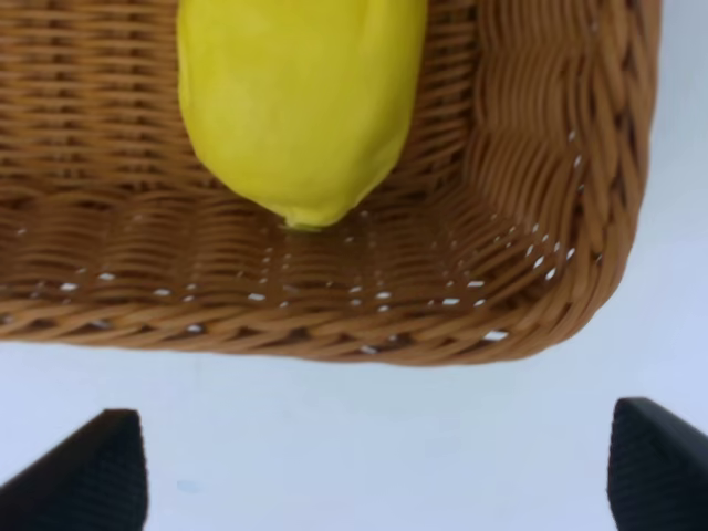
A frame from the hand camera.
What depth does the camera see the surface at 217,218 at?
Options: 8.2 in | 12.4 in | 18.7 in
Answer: 8.2 in
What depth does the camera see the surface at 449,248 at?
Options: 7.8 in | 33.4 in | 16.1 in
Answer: 7.8 in
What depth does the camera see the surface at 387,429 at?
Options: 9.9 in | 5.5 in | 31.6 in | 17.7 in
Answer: 9.9 in
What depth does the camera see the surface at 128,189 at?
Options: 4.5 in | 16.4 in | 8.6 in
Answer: 8.6 in
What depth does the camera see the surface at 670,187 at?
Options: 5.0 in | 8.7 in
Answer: 8.7 in
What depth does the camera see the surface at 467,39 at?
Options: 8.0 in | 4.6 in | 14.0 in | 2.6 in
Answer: 8.0 in
